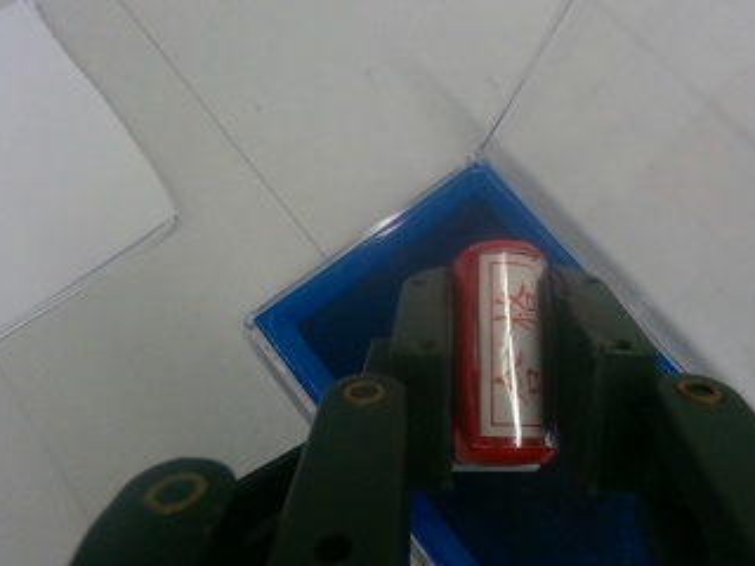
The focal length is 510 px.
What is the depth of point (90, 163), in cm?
16.4
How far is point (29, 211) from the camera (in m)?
0.157
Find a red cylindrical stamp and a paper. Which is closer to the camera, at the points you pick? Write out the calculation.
Red cylindrical stamp: at (499, 270), depth ≈ 9.4 cm
Paper: at (64, 206), depth ≈ 15.9 cm
Comparison: 9.4 < 15.9
Closer: red cylindrical stamp
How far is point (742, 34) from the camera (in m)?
0.207
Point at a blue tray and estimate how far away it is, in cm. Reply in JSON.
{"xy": [515, 517], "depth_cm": 12.9}
